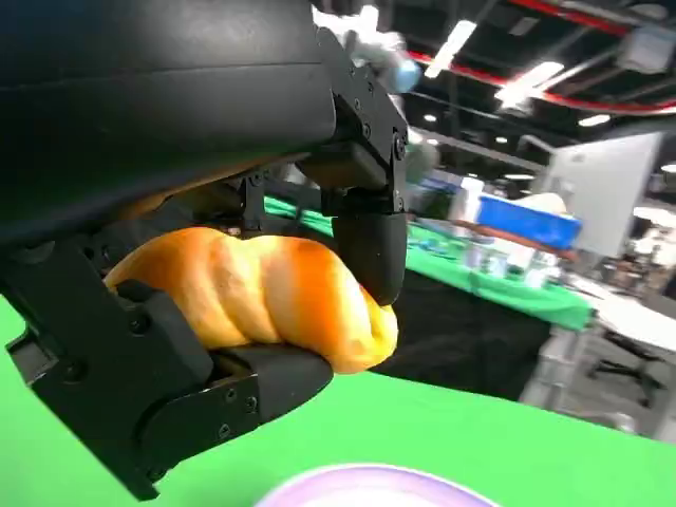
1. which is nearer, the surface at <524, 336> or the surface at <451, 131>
That's the surface at <524, 336>.
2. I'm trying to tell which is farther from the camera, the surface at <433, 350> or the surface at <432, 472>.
The surface at <433, 350>, I'd say.
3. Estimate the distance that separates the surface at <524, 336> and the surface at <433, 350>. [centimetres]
roughly 19.4 cm
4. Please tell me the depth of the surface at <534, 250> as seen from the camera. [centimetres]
Depth: 97.8 cm.
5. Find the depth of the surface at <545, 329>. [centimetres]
85.7 cm.
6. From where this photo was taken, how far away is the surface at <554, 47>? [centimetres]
474.6 cm, roughly.
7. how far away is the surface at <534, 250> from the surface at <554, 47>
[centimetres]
Around 488.4 cm, point to point.
